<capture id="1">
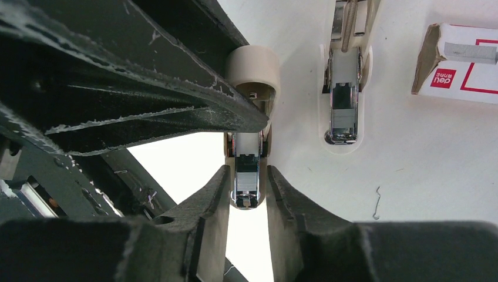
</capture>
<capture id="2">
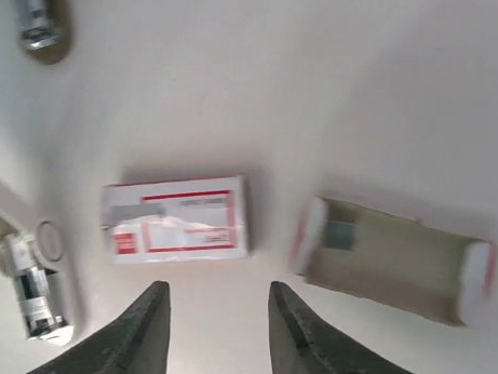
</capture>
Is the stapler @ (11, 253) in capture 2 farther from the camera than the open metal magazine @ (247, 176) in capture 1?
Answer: yes
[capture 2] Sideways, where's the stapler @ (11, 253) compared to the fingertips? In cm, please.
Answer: 10.1 cm left
